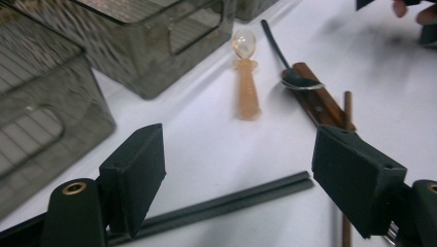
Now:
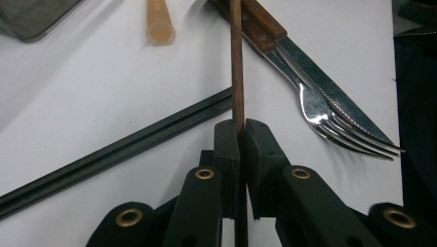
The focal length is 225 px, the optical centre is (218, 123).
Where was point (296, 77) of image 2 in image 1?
hidden
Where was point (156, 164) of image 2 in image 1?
[235, 228]
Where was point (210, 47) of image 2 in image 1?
[287, 129]
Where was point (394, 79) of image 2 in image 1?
out of view
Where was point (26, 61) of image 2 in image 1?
[143, 114]
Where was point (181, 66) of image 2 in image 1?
[262, 142]
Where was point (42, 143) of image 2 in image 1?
hidden
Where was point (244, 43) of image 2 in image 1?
[316, 131]
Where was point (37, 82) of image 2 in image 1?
hidden
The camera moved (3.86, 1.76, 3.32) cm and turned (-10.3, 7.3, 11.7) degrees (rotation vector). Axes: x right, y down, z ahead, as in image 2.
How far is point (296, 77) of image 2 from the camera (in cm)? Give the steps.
In image 1: hidden, so can't triangulate
Estimated depth ≈ 15.7 cm
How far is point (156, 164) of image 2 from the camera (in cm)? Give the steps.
In image 1: (235, 228)
Lens distortion: small
Without the rotation = (235, 228) rotated by (10.3, -7.3, -11.7) degrees = (222, 179)
Shift in x = 222 - 156 = 66 px
Pixels from centre = 222 - 218 = 4 px
Depth = (focal length × move right - pixels from centre × move ahead) / shift = (225 × 3.86 - 4 × 3.32) / 66 = (868.5 - 13.28) / 66 = 855.22 / 66 = 13.0 cm
